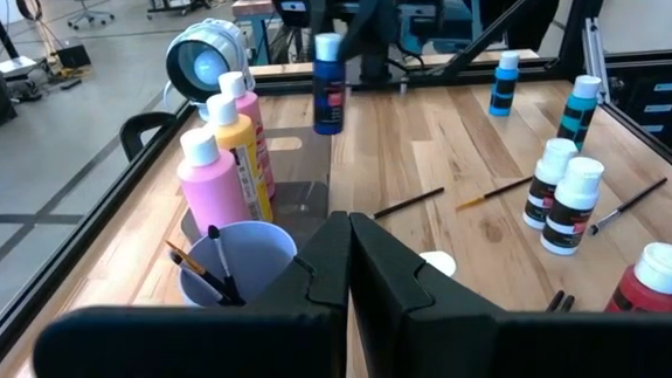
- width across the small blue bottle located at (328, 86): 1.2 inches
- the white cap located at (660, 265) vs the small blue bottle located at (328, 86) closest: the white cap
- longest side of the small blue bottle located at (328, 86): 4.0 inches
